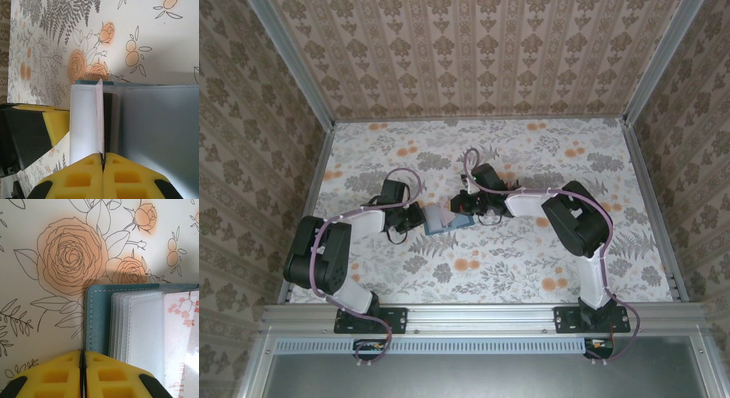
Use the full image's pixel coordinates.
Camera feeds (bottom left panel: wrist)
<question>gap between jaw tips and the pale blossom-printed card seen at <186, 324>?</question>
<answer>0.074m.</answer>
